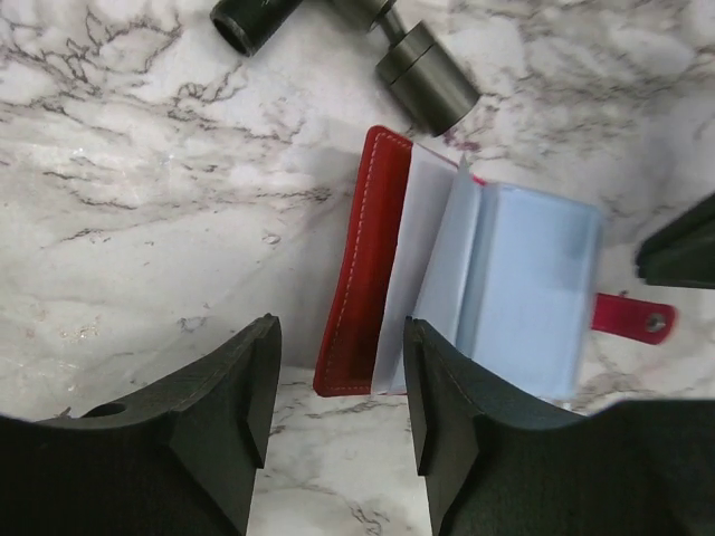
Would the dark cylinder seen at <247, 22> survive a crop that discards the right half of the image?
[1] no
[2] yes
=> [2] yes
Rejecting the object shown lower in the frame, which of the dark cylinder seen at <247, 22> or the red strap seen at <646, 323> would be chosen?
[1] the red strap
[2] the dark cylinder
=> [2] the dark cylinder
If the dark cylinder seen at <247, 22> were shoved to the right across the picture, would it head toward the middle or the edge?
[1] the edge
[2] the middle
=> [2] the middle
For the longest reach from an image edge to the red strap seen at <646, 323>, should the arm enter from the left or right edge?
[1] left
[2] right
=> [1] left
